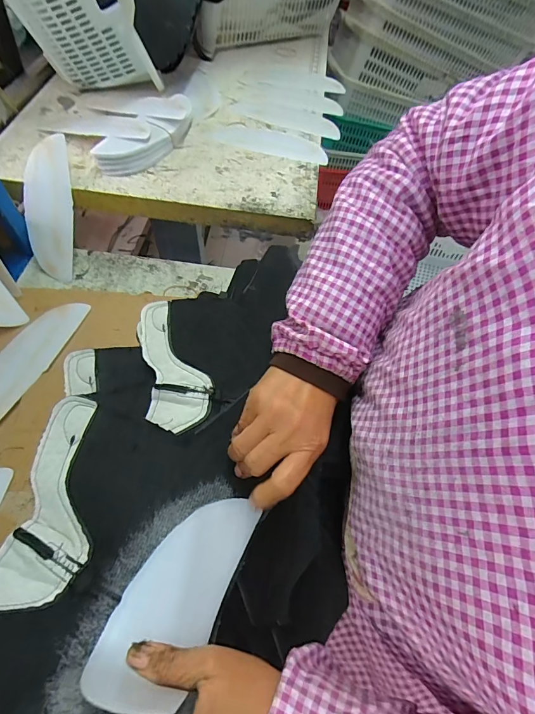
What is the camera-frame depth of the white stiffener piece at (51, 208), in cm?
55.7
